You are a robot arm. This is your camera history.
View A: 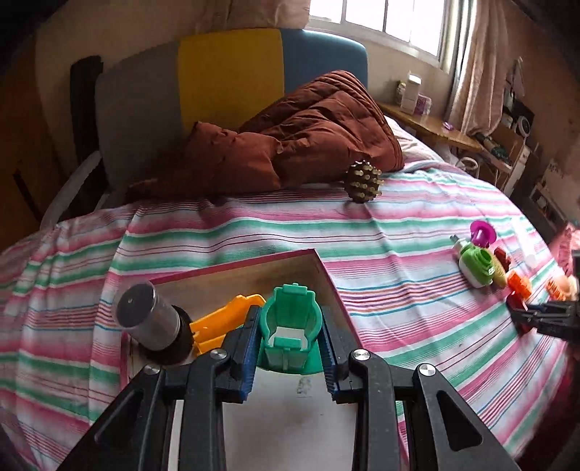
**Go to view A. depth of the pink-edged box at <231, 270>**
19.9 cm

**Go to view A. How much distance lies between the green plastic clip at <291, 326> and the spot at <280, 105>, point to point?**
55.1 cm

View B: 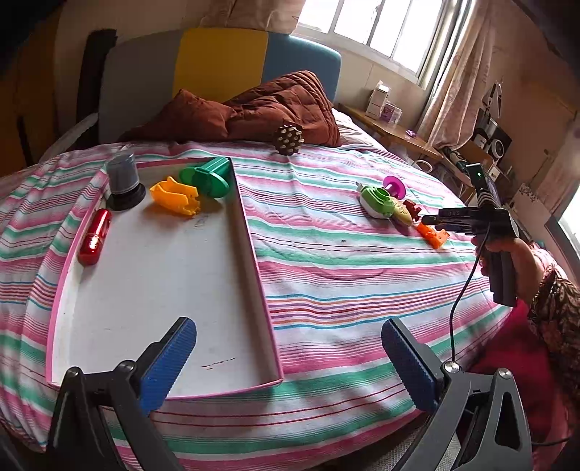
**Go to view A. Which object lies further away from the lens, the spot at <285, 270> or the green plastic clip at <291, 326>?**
The spot at <285, 270>

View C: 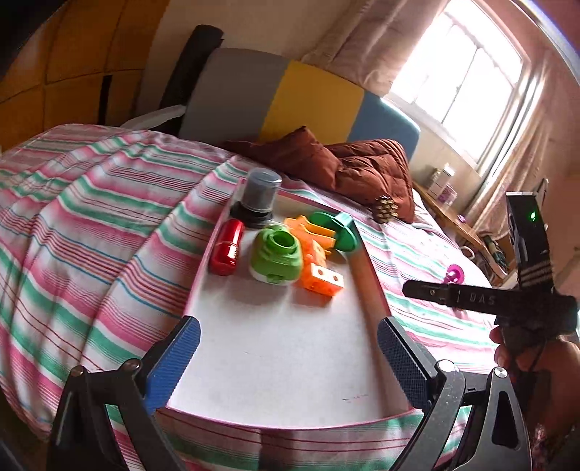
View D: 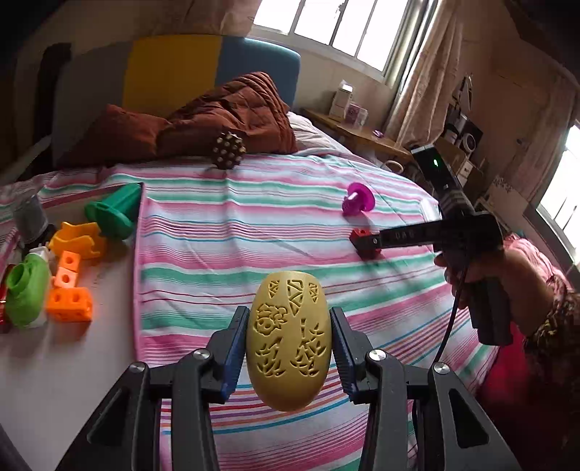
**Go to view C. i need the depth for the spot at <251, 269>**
20.9 cm

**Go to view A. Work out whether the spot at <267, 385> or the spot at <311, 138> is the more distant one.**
The spot at <311, 138>

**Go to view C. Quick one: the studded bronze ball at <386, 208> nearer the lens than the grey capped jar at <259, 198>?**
No

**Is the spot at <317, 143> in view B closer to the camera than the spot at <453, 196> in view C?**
Yes

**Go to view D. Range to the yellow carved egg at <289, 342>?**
9.2 cm

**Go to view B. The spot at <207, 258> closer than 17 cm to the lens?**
No

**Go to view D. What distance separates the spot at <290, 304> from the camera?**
10.4 cm

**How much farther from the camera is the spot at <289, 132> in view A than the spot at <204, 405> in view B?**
26.6 cm

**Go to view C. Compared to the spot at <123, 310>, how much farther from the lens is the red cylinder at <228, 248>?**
6.4 cm

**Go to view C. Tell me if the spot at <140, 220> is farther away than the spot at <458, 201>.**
No

